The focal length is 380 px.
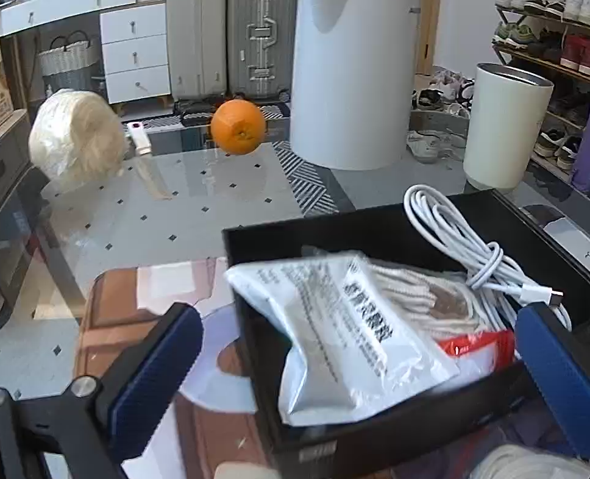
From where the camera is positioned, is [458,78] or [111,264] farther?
[458,78]

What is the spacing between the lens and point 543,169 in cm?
41.3

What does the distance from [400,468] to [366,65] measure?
34.1 cm

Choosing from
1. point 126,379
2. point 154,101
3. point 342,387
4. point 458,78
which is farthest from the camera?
point 458,78

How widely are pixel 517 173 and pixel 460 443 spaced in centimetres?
29.6

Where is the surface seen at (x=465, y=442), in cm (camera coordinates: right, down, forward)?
(8.4, 11.1, 16.2)

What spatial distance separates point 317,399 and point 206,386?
0.103 m

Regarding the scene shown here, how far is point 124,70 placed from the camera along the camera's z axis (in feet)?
5.305

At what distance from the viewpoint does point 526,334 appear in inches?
3.72

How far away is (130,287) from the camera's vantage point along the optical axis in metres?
0.260

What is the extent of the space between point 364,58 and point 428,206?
21.4cm

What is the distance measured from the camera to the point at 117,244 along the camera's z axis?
30.2 centimetres

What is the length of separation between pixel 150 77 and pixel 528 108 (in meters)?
1.832

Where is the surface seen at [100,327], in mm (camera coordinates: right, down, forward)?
(-135, 63, 229)

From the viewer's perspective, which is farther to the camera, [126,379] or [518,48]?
[518,48]

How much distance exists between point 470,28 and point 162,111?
194.0 cm

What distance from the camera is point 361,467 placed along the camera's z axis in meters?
0.139

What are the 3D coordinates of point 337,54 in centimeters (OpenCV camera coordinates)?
(3.7, -18.2, 33.6)

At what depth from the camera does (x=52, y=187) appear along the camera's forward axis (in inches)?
14.80

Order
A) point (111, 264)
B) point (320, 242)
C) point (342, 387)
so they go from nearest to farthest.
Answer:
point (342, 387)
point (320, 242)
point (111, 264)

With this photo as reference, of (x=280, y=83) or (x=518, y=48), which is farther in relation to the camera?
(x=280, y=83)

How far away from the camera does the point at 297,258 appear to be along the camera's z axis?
209mm

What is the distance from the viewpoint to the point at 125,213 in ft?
1.107
